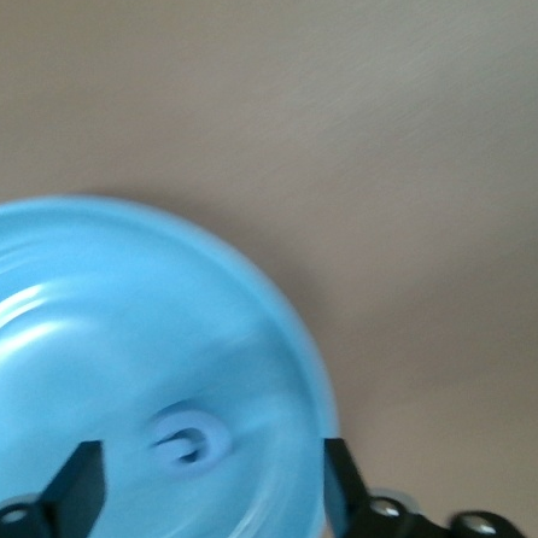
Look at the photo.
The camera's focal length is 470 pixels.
**Say how far the tool tip is from the blue plate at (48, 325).**
8.6 centimetres.

